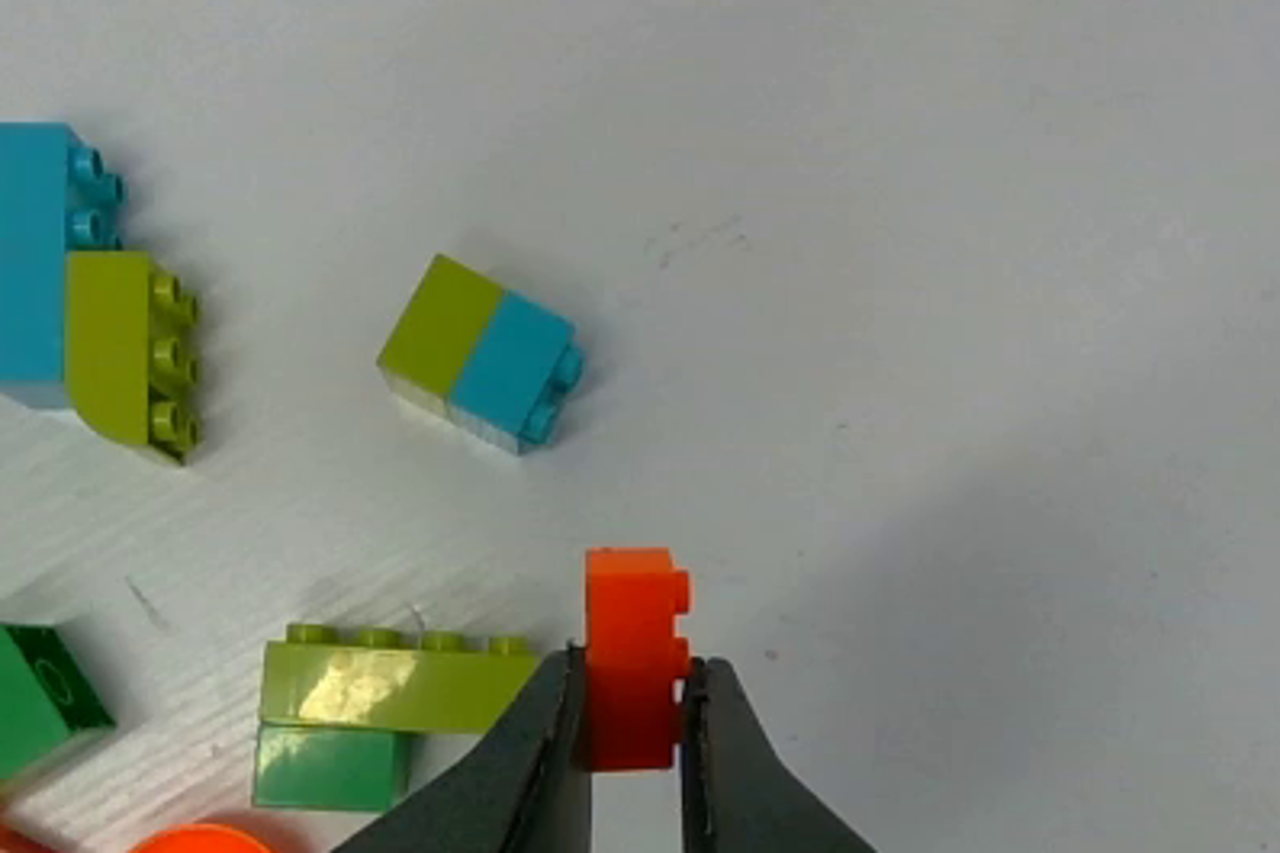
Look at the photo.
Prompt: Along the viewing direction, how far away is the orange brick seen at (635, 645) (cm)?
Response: 13.7cm, roughly.

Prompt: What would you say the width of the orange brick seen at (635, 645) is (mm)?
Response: Approximately 11mm.

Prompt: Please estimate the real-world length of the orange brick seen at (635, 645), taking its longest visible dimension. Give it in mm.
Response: It comes to about 25mm.

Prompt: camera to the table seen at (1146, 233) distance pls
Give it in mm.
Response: The depth is 359mm.

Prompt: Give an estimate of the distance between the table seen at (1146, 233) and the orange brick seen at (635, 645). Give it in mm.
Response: Roughly 278mm in a straight line.

